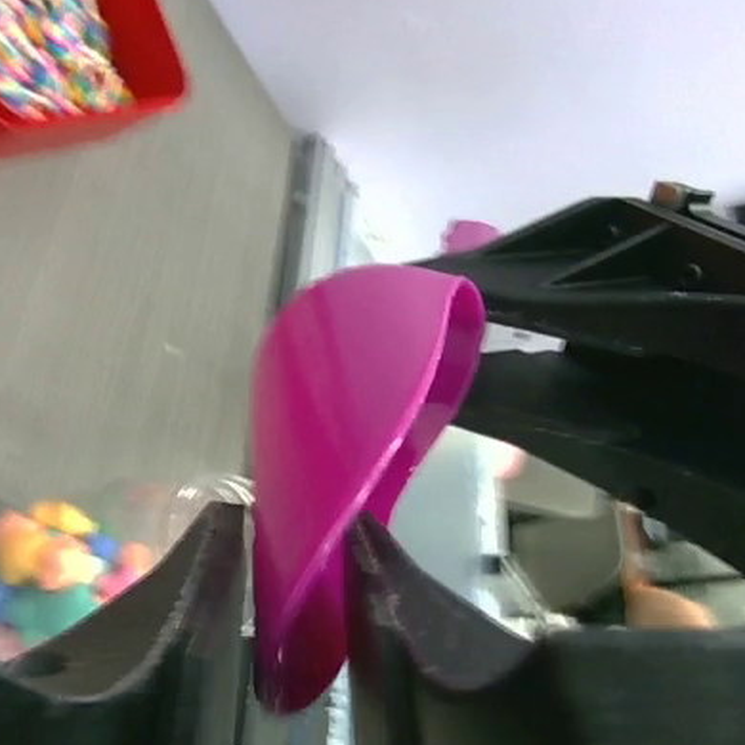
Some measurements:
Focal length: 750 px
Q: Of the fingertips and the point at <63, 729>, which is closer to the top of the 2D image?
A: The fingertips.
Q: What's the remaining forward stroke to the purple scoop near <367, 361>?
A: 1.6 cm.
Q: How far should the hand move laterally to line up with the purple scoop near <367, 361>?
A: Right by 1.5 cm.
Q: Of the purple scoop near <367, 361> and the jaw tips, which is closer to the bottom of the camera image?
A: The jaw tips.
